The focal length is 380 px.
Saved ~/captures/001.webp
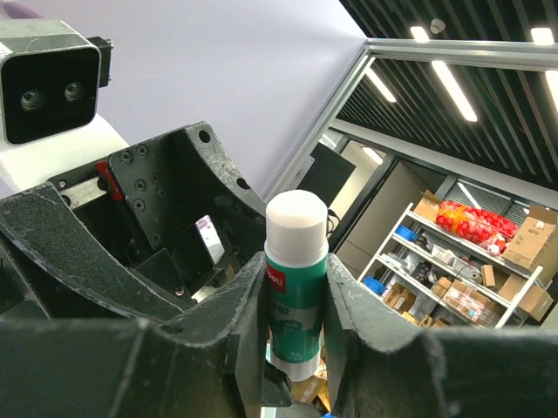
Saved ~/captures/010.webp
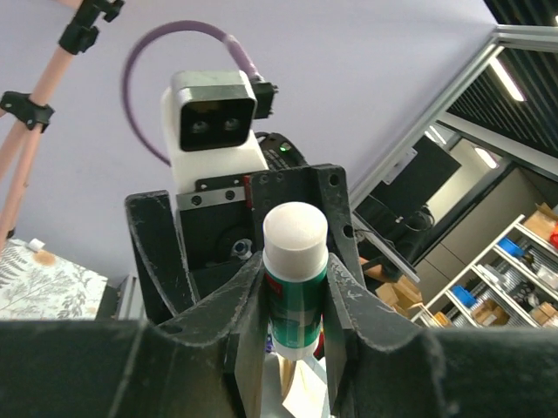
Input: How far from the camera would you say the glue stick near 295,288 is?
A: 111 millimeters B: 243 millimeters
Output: A: 111 millimeters
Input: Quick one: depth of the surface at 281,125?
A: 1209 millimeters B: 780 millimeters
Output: B: 780 millimeters
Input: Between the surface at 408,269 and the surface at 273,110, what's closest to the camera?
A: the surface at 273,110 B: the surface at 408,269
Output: A: the surface at 273,110
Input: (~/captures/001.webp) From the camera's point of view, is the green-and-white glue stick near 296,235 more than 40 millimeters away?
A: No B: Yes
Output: B: Yes
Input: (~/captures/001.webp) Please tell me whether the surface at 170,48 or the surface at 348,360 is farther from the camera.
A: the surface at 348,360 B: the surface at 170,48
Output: B: the surface at 170,48
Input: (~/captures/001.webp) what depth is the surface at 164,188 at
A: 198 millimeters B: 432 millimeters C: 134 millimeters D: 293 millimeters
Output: A: 198 millimeters
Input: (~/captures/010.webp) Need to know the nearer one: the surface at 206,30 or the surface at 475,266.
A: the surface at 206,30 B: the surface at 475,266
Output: A: the surface at 206,30
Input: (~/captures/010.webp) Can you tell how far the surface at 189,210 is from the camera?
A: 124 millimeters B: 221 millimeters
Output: B: 221 millimeters
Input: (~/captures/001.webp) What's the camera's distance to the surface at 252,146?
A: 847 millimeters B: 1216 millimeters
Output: A: 847 millimeters
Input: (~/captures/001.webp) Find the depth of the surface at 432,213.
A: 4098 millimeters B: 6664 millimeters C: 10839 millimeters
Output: A: 4098 millimeters
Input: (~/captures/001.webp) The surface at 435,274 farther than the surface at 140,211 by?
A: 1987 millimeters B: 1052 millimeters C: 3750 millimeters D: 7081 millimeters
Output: C: 3750 millimeters
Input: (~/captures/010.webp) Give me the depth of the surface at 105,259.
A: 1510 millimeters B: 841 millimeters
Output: B: 841 millimeters
